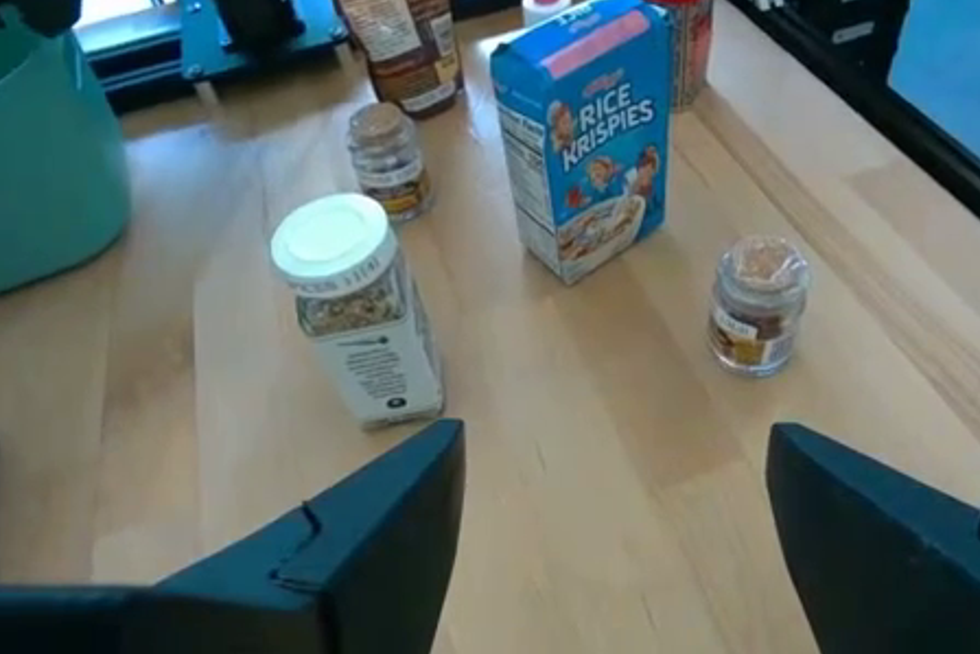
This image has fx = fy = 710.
Q1. Edge to edge, how wide is the white-capped spice jar, in cm? Roughly is fine.
A1. 5 centimeters

Q2. Depth reading at the white-capped spice jar, in cm? Roughly is fine.
A2. 27 centimeters

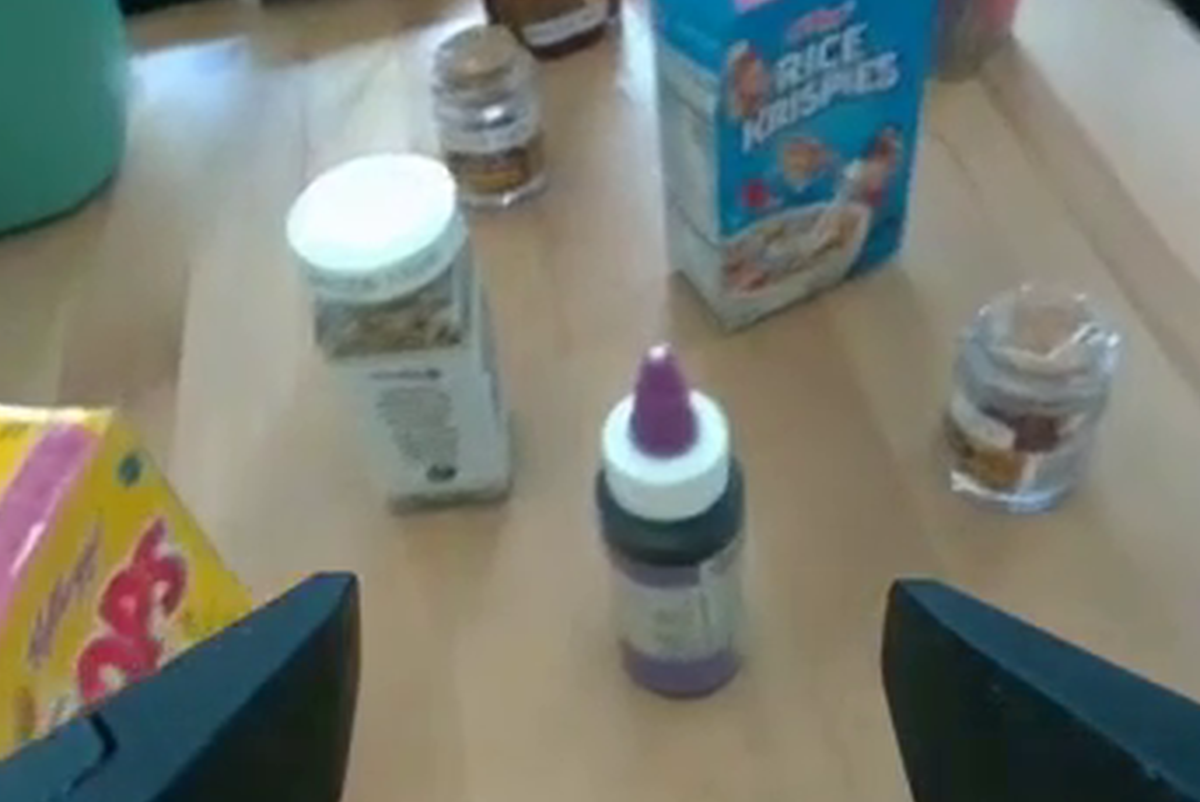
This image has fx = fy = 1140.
Q3. Edge to edge, how wide is the white-lidded jar, in cm? Roughly is fine.
A3. 5 centimeters

Q4. Depth reading at the purple-capped bottle, in cm? Roughly is fine.
A4. 25 centimeters

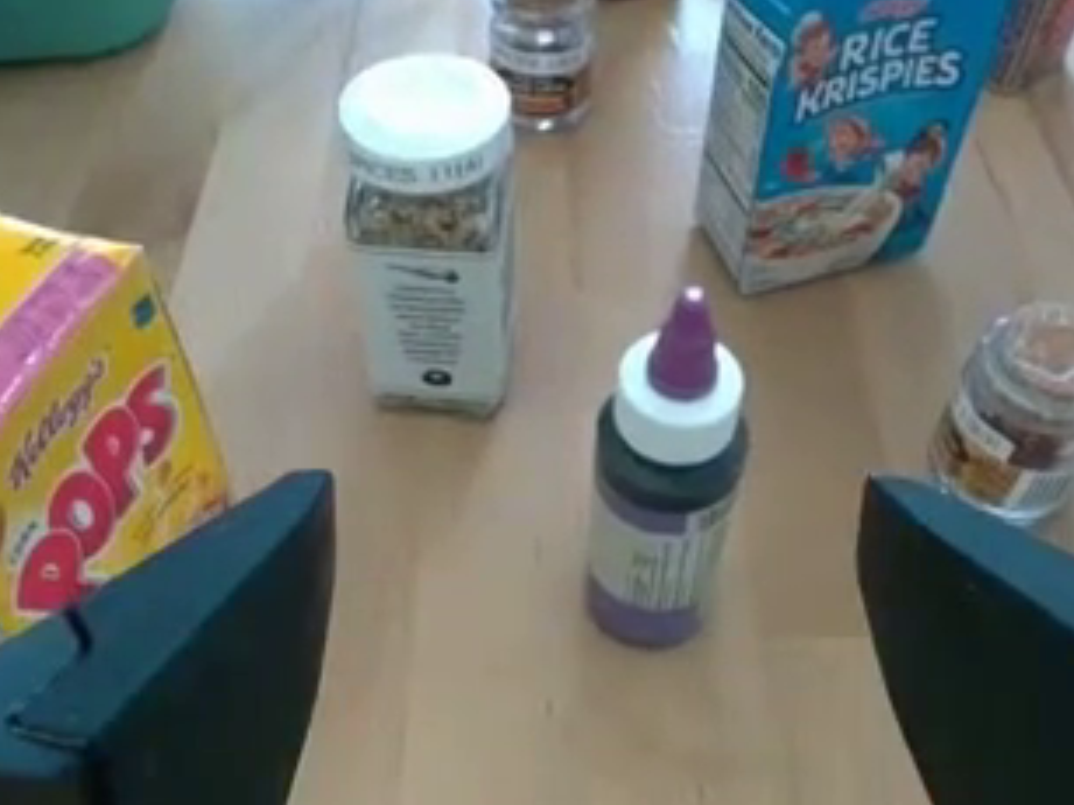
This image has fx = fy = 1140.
Q5. Edge to edge, how wide is the white-capped jar, in cm? Roughly is fine.
A5. 4 centimeters

Q6. Depth reading at the purple-tipped bottle, in cm? Roughly is fine.
A6. 25 centimeters

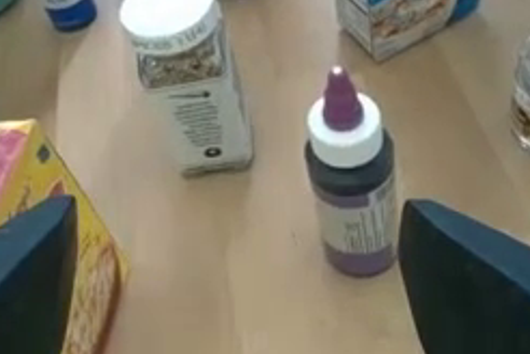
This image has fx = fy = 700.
Q7. Edge to edge, how wide is the purple-capped bottle, in cm? Roughly is fine.
A7. 3 centimeters

Q8. Depth reading at the purple-capped bottle, in cm? Roughly is fine.
A8. 27 centimeters

